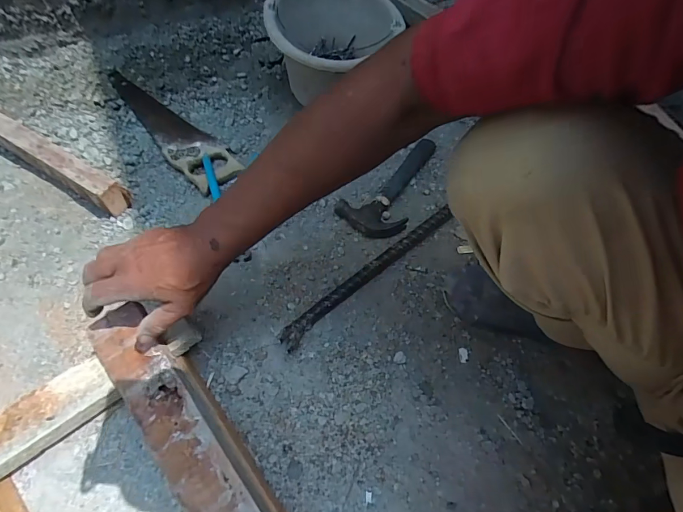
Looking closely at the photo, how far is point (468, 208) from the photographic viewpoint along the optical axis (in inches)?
12.09

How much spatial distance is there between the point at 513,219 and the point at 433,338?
1.187ft

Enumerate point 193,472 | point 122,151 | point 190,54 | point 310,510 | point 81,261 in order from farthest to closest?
point 190,54 > point 122,151 > point 81,261 > point 310,510 > point 193,472

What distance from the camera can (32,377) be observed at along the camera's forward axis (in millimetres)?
548

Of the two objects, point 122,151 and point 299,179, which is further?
point 122,151

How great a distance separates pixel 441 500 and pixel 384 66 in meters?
0.507

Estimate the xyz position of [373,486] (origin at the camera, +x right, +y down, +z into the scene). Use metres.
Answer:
(0.041, 0.294, 0.500)

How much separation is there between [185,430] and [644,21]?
0.488m

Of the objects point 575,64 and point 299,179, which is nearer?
point 575,64

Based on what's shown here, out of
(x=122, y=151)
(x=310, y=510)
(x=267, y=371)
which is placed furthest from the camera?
(x=122, y=151)

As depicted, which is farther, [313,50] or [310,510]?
[313,50]

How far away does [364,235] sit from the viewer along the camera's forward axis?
27.16 inches

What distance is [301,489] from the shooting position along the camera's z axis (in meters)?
0.494

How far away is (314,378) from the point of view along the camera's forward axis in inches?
22.24

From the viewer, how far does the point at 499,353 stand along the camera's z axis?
0.591m

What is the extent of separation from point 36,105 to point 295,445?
0.899m

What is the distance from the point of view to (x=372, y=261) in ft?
2.089

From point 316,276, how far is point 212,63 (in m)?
0.629

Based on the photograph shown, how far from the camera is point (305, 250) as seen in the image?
0.664m

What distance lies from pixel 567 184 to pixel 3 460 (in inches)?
24.32

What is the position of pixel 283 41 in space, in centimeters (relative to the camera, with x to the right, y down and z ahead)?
(-10.2, -38.1, 69.4)

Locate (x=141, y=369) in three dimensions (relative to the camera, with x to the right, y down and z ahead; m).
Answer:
(-0.227, 0.129, 0.445)

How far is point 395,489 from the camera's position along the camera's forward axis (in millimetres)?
500
